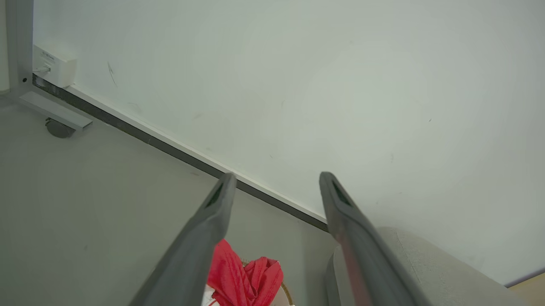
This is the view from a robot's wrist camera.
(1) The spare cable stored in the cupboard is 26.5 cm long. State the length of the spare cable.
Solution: 26.5 cm
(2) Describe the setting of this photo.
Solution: Indoors, a plain floor beside a white wall
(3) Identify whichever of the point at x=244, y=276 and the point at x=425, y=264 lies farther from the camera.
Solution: The point at x=425, y=264.
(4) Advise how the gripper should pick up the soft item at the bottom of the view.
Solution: Pinch a raised fold gently and lift slowly so it doesn't snag.
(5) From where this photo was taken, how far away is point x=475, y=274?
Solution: 0.596m.
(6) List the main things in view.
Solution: Red fabric, gripper fingers, white wall, grey floor, wall outlet, metal frame, pale grey object
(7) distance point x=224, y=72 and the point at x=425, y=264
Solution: 0.741m.
